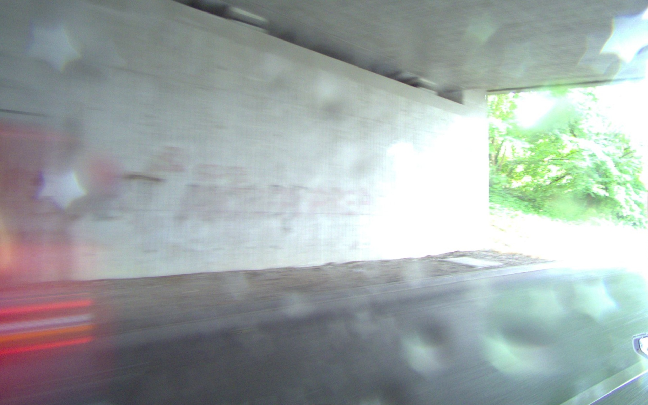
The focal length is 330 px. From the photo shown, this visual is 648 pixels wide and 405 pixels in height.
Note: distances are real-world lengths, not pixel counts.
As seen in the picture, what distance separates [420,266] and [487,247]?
4.37 meters

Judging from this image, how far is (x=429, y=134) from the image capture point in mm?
9960

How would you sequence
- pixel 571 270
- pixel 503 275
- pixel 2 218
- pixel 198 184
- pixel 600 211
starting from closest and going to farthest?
pixel 2 218
pixel 198 184
pixel 503 275
pixel 571 270
pixel 600 211

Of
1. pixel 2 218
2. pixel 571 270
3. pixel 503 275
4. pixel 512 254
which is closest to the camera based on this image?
pixel 2 218

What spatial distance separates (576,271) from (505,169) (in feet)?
48.1

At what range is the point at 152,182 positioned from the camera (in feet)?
5.93

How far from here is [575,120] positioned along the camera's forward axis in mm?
13963

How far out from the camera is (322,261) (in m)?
8.01

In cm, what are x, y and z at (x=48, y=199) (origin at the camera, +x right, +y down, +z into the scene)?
(-130, -2, 155)

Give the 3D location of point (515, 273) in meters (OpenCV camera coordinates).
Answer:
(4.21, 1.46, 7.39)

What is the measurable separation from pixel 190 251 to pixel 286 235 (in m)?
2.04

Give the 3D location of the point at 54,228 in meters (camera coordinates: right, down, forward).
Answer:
(-1.24, 0.11, 1.52)

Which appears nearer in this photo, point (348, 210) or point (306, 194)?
point (306, 194)

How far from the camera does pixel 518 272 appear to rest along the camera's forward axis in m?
7.43

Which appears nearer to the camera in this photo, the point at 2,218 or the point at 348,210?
the point at 2,218

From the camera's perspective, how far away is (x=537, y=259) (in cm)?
865

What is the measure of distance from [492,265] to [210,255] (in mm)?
6295

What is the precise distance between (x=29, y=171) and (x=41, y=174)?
4 centimetres

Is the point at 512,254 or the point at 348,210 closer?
the point at 348,210

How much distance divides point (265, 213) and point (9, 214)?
19.0 feet

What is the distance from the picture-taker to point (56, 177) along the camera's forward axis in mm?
1578

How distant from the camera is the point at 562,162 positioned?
1683 centimetres

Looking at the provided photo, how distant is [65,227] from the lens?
5.07 ft
